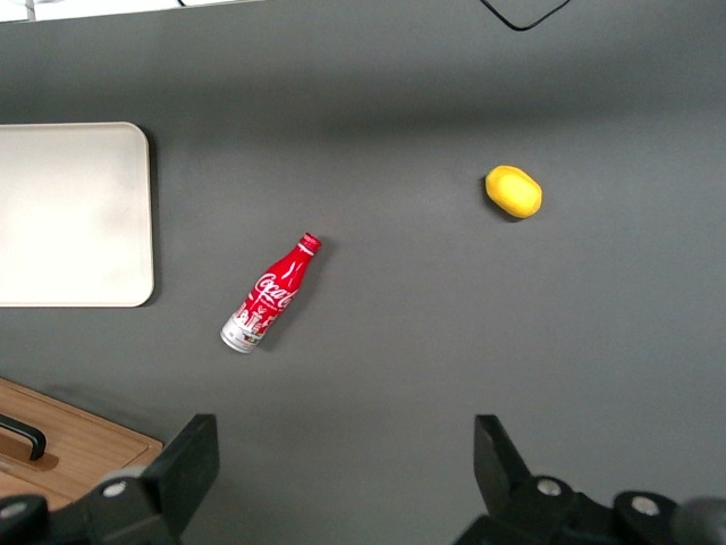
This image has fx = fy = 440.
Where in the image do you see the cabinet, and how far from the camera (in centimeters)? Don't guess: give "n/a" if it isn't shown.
(67, 449), 57.9 centimetres
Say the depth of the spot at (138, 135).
62.8 centimetres.
